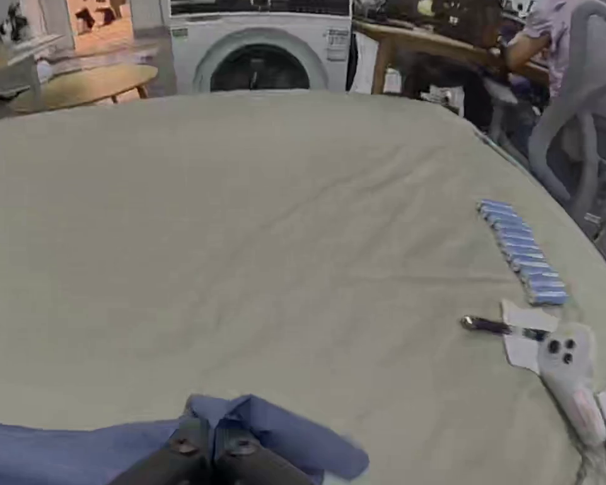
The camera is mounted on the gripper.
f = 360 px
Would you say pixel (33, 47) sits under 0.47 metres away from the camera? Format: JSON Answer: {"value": false}
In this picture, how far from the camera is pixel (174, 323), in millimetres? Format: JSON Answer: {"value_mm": 305}
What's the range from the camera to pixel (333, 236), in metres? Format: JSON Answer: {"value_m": 0.430}
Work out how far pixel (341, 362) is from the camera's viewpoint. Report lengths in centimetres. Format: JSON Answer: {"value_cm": 30.1}
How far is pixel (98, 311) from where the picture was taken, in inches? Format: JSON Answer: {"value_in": 11.8}
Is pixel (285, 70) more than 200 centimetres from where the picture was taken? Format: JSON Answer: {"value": false}
